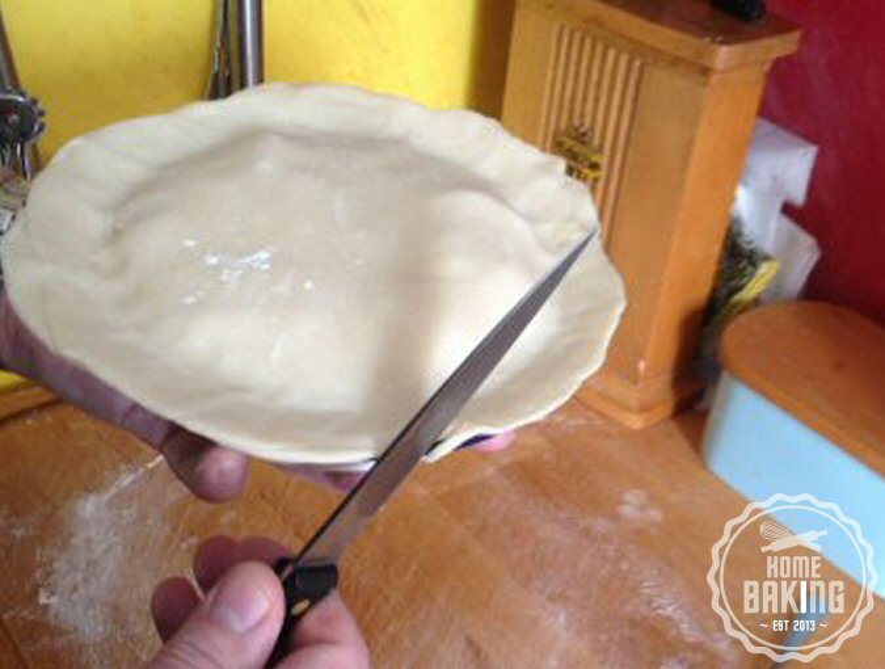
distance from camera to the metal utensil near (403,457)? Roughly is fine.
It's about 64cm away.

